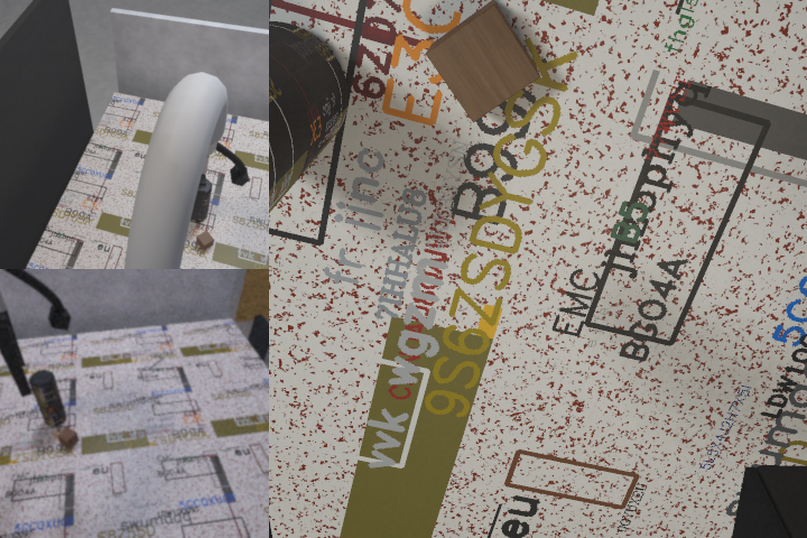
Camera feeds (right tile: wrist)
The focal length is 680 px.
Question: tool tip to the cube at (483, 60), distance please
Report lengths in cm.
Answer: 17.9 cm

